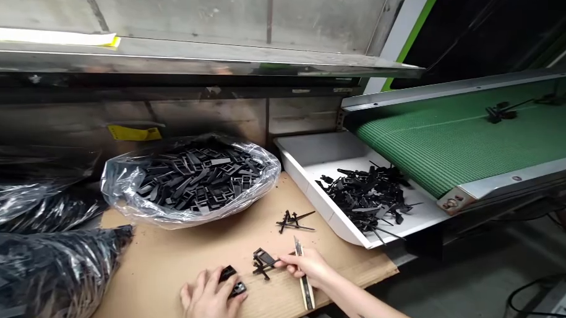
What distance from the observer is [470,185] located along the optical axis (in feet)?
1.05

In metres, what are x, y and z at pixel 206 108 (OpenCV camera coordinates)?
(-0.178, -0.154, 0.500)

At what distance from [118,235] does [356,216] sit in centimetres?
48.3

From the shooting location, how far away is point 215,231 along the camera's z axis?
1.418 ft

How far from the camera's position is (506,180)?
0.32 m

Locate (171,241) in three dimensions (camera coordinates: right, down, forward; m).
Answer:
(-0.237, 0.234, 0.409)

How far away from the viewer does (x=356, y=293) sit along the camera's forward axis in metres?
0.25

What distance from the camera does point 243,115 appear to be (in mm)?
543

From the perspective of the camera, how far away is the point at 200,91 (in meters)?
0.46

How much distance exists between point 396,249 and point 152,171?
57.4 cm

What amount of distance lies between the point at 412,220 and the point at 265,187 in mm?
367

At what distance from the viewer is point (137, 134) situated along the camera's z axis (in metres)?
0.47

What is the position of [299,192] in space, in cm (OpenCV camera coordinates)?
(4.8, 12.8, 55.6)

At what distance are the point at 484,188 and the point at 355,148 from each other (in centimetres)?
47.1

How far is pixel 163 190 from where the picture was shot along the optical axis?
362 mm

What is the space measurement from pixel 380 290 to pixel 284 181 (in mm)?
1049

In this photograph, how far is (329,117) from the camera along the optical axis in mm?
660

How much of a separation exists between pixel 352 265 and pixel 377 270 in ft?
0.17
